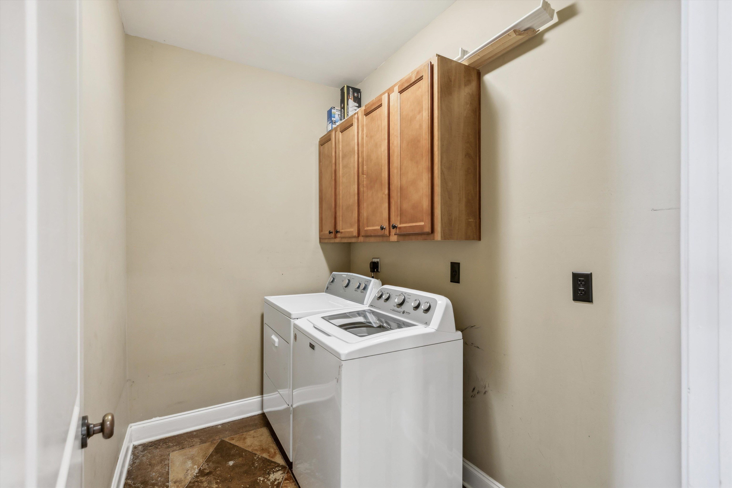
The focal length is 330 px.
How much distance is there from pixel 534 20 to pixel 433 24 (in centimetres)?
81

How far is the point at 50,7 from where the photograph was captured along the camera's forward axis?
0.42 metres

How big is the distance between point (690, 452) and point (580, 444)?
42cm

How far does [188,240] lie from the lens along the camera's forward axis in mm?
2295

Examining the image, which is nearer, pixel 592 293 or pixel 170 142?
pixel 592 293

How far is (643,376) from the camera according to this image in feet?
3.71

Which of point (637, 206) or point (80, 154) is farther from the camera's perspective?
point (637, 206)

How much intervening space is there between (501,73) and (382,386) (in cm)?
153

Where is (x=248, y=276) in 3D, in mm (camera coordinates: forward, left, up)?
(2490, 876, -244)

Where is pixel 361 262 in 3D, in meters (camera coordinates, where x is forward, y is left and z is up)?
(2.73, 0.04, -0.16)

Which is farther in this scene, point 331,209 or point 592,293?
point 331,209

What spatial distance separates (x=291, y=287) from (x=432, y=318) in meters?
1.40

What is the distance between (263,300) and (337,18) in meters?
1.93

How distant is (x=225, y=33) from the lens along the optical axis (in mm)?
2119

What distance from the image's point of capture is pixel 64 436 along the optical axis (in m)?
0.48

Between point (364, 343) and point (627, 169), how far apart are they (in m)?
1.15

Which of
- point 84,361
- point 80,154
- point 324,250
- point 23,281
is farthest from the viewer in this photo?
point 324,250

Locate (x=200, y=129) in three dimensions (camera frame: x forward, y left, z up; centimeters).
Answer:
(234, 116, 80)

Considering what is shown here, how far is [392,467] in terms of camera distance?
138 cm

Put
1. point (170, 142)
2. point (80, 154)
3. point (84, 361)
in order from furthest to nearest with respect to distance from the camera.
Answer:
1. point (170, 142)
2. point (84, 361)
3. point (80, 154)

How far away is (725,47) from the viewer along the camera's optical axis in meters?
0.83

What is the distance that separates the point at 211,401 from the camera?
2.36m

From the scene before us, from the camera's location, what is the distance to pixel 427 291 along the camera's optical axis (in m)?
2.06
